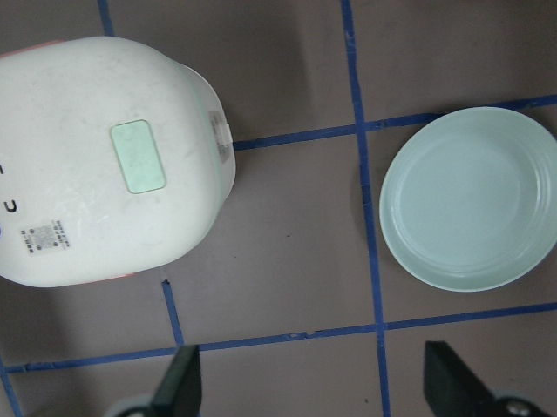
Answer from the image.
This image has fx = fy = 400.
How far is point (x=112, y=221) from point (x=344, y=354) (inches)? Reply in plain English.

roughly 13.6 inches

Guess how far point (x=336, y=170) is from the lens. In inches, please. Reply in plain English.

17.5 inches or so.

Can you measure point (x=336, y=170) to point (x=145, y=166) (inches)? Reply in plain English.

Roughly 9.3 inches.

